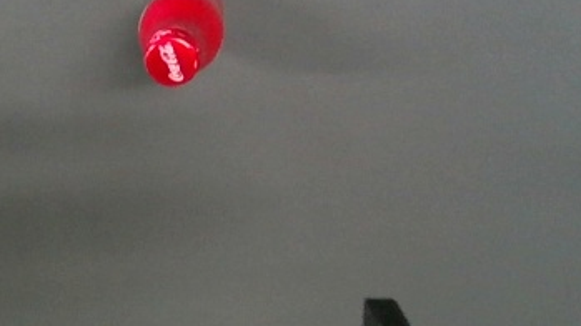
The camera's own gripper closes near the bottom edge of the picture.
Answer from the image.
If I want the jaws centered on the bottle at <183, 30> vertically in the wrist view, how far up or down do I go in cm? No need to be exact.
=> up by 6
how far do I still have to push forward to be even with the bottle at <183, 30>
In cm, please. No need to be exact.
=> 18
